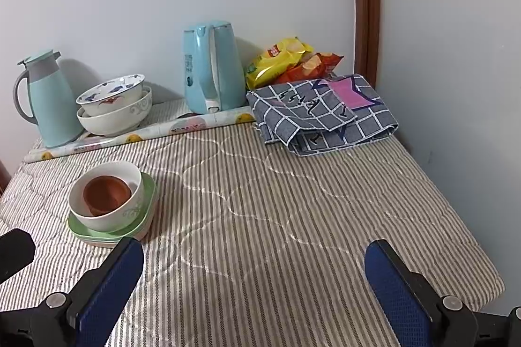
If a hook dragged the pale blue jug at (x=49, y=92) horizontally until it lined up with the picture's centre, would it move left or right? Format: JSON
Answer:
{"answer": "right"}
If a pan meant to centre the pale blue jug went the right way but far too far, which edge of the view would the pale blue jug drift toward, right or left? Format: JSON
Answer:
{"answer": "right"}
